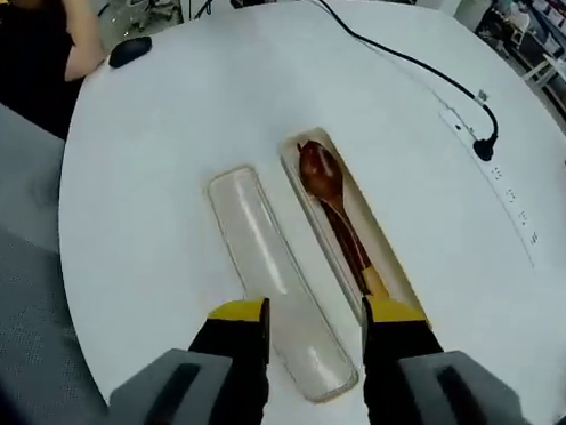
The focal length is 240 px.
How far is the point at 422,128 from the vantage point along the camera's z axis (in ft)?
0.903

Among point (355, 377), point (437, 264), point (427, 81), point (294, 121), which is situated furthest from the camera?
point (427, 81)

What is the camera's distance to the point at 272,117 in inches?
10.75

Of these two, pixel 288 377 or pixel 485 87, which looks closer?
pixel 288 377

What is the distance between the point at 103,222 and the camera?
0.729 ft

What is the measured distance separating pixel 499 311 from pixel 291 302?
25.4 cm

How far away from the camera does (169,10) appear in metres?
1.803

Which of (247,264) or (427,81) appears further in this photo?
(427,81)

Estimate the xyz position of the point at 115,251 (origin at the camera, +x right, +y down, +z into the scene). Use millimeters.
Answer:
(-180, 46, 211)

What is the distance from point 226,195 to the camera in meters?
0.235

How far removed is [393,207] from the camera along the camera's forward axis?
0.233 m

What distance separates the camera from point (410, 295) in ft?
0.597

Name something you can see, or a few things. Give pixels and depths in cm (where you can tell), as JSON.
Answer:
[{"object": "white worktop", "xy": [161, 153], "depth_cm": 25.4}, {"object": "open cutlery case", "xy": [353, 231], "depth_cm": 20.5}, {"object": "clear lid", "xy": [275, 279]}, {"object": "wooden spoon", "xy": [332, 199], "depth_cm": 21.4}]

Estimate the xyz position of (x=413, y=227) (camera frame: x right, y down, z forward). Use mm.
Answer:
(135, 18, 225)

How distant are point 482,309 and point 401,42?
19.79 inches

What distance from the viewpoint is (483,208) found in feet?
0.766

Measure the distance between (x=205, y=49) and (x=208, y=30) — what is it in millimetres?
87

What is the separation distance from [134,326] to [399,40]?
64.1 cm
